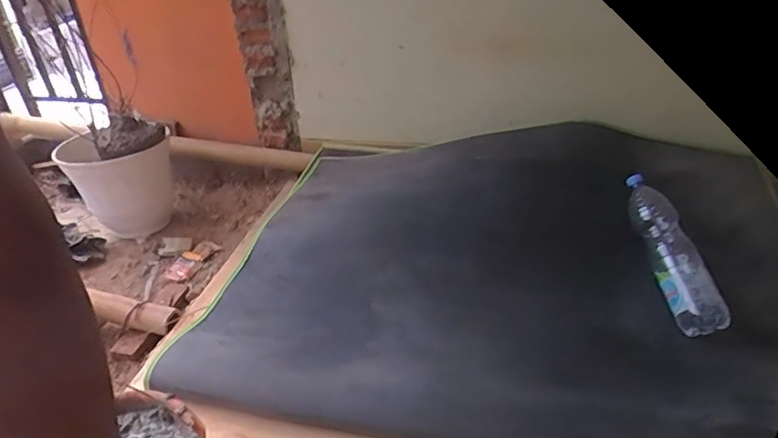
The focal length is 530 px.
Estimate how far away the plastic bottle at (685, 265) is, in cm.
94.6
